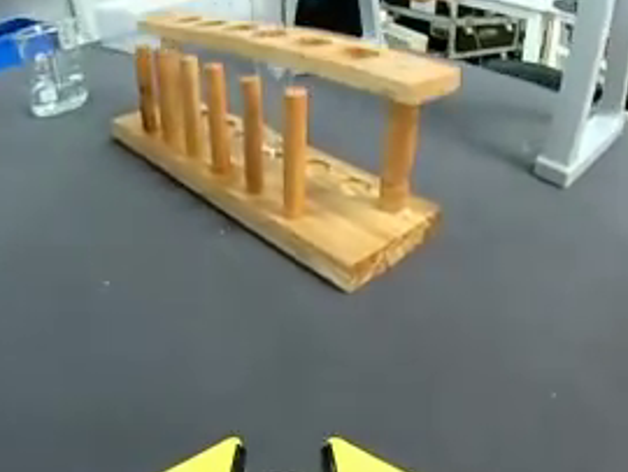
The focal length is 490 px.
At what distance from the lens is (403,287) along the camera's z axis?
21.1 cm

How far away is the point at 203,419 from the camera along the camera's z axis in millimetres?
154

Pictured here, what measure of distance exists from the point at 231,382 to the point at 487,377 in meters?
0.094

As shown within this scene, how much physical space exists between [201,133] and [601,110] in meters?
0.340

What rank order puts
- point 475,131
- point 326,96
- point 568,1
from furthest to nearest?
1. point 568,1
2. point 326,96
3. point 475,131

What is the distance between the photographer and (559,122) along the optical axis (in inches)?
11.20

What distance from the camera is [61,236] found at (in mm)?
242

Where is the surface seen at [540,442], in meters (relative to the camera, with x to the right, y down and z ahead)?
(0.078, 0.069, 0.144)

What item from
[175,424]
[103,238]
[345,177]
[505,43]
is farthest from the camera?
[505,43]

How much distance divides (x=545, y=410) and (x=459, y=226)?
0.382 ft

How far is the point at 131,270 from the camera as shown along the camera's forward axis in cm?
21.8

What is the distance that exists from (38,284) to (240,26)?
7.22 inches

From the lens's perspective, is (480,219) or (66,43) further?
(66,43)

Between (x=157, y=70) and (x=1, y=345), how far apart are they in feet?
0.621

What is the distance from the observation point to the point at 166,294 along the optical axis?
0.206m

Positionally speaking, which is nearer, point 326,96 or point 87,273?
point 87,273

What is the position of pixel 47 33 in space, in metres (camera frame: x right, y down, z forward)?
(-0.230, -0.182, 0.360)

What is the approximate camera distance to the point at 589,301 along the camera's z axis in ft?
0.662

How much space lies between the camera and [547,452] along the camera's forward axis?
14.0cm

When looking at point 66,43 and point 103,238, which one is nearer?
point 103,238

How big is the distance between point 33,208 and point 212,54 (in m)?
0.348

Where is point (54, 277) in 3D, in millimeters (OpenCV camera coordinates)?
(-125, 19, 213)

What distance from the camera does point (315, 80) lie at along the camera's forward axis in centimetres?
45.5
